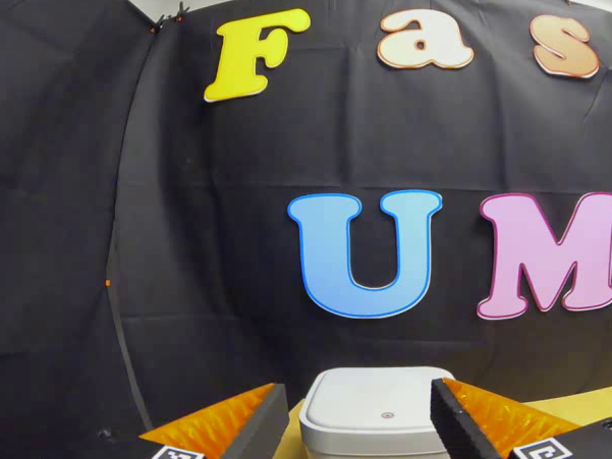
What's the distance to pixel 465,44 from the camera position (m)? 0.622 m
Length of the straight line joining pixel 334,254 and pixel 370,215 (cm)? 12.5 cm
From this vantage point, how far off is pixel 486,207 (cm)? 61.1 cm
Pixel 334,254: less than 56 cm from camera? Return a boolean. False
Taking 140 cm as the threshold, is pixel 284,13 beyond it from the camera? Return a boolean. False
